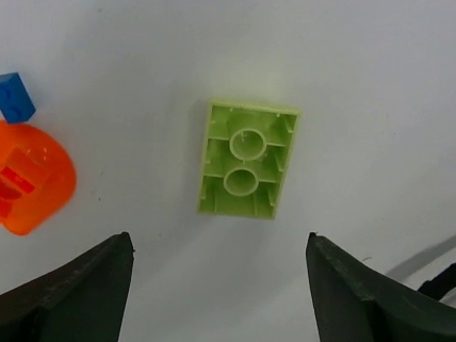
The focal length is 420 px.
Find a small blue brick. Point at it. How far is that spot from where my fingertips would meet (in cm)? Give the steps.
Where the fingertips would meet: pixel (218, 246), depth ≈ 14.9 cm
Small blue brick: pixel (6, 87), depth ≈ 14.5 cm
Ahead = object depth - fingertip depth = 14.5 - 14.9 = -0.4 cm
Right of the fingertips ≈ -7.4 cm
Down from the fingertips ≈ -5.6 cm
Straight-line distance = sqrt(ahead^2 + right^2 + down^2) = sqrt((-0.4)^2 + (-7.4)^2 + (-5.6)^2) = 9.3 cm
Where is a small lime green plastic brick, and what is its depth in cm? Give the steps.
Pixel: (248, 137)
Edge pixels: (202, 154), (287, 165)
Span in pixels = sqrt((287 - 202)^2 + (165 - 154)^2) = 86 px
Real span ≈ 3.1 cm
Depth = focal length * real span / span in pixels = 420 * 3.1 / 86 = 15.1 cm
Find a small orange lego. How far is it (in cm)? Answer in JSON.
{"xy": [16, 172], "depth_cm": 15.4}
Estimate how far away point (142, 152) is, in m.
0.17
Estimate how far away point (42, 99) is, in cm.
15.8
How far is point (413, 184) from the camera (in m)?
0.19
